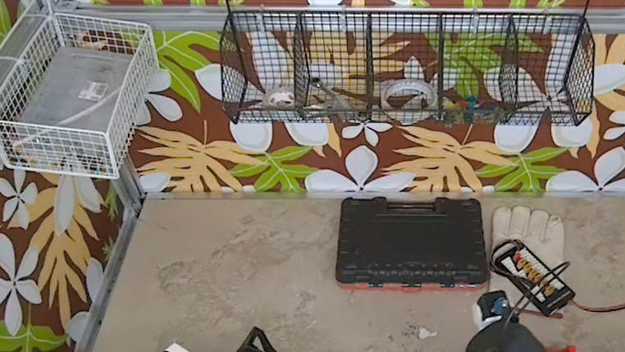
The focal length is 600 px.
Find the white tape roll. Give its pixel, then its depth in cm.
(405, 93), 100.6 cm
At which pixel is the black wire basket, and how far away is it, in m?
(321, 55), 0.990 m
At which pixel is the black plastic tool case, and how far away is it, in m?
(439, 244), 1.098 m
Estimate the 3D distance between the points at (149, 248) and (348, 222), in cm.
39.3
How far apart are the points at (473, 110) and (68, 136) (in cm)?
58.9
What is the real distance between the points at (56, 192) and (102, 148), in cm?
27.4
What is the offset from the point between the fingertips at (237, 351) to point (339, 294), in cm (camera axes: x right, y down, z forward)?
11.9, -6.4, 24.2
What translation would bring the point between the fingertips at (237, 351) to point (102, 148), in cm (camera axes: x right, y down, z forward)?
-16.7, -27.2, -3.8
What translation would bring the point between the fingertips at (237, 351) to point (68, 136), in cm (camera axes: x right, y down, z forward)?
-20.5, -28.5, -5.1
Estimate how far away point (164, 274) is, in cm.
111.0
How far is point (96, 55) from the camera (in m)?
0.953
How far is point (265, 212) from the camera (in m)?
1.211
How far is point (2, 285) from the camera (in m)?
0.849
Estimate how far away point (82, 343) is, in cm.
106.8
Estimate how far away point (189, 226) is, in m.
1.187
